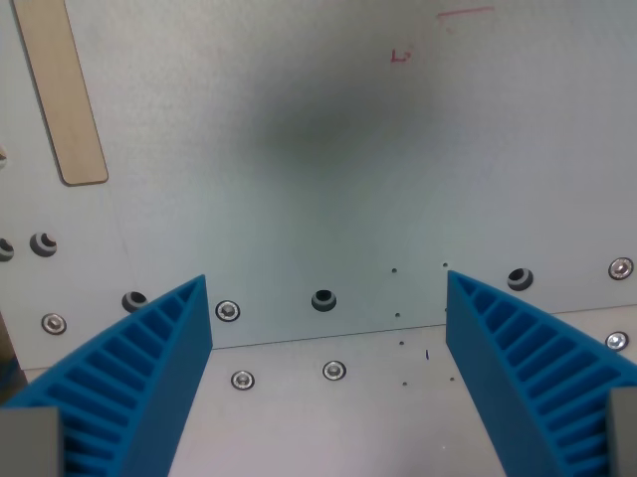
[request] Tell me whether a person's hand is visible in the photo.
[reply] No, there is no person's hand in view.
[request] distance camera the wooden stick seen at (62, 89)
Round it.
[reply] ~37 cm
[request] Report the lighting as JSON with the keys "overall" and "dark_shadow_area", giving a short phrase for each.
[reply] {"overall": "soft and fairly even", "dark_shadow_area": "upper middle of the surface"}
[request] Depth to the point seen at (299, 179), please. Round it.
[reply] ~40 cm
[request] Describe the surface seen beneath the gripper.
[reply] It is a pale grey, flat surface with small holes and screws, and a seam running across it.
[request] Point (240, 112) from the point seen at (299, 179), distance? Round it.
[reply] ~6 cm
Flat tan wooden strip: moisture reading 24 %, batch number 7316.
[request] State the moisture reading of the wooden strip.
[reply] 24 %
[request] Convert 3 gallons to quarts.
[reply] 3 gallons is equal to 12 quarts.
